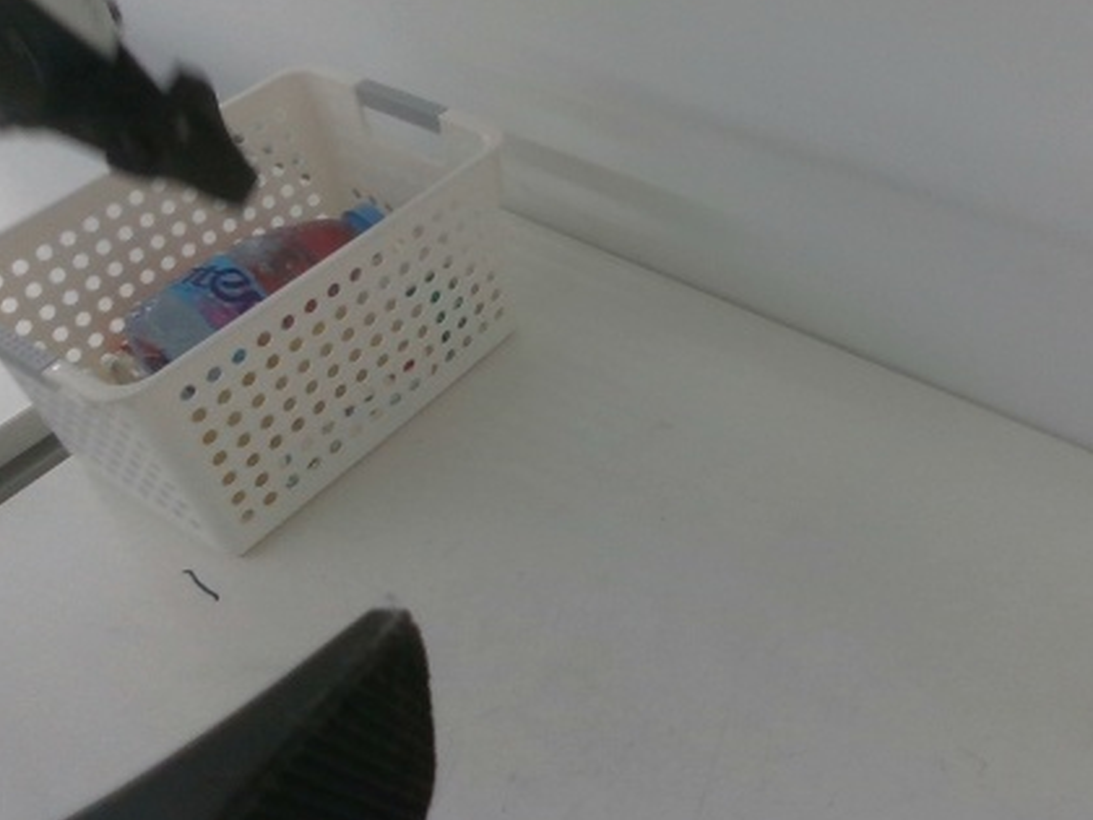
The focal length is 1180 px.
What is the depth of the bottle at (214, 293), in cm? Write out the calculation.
Physical size ≈ 13.3 cm
Edges: (129, 350), (326, 219)
Size in pixels = √((326 - 129)² + (350 - 219)²) = 237 px
Depth = focal length × physical size / size in pixels = 1180 × 13.3 / 237 = 66.2 cm
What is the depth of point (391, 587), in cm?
63.9
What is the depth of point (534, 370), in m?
0.758
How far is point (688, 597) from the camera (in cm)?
62.6
